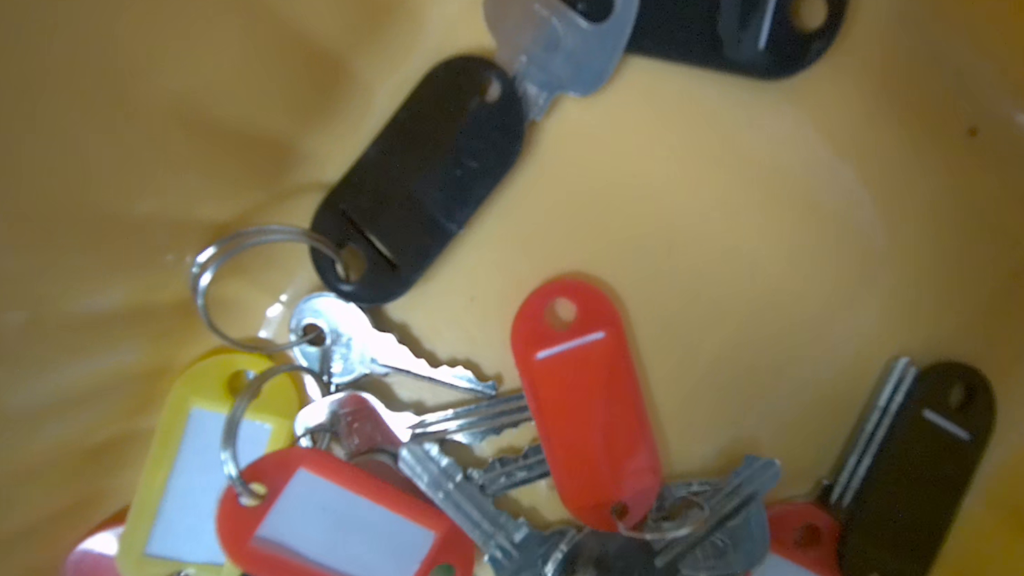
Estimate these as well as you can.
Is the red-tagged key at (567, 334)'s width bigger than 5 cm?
No.
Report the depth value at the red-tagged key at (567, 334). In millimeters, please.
About 89 mm.
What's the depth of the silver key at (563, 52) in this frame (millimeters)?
About 81 mm.
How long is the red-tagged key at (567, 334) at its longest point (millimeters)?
About 47 mm.
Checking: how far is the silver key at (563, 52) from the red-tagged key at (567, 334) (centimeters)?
About 4.7 cm.
